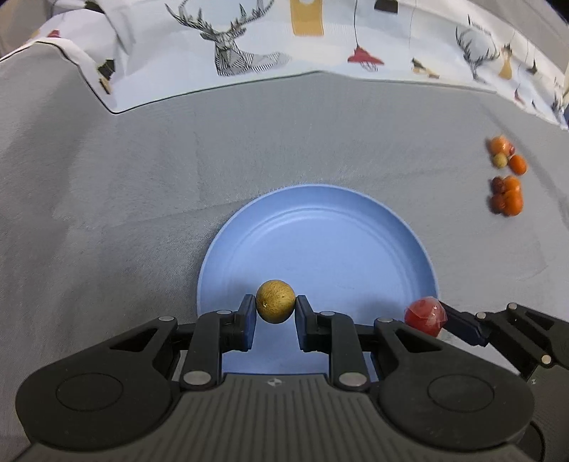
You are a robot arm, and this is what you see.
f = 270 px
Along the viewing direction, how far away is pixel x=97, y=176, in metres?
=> about 0.243 metres
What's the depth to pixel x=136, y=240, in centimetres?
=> about 22.2 centimetres
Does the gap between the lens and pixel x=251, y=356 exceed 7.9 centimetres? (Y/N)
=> Y
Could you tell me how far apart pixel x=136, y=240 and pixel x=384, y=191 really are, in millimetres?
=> about 259 millimetres
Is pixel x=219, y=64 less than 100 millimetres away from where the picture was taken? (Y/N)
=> N
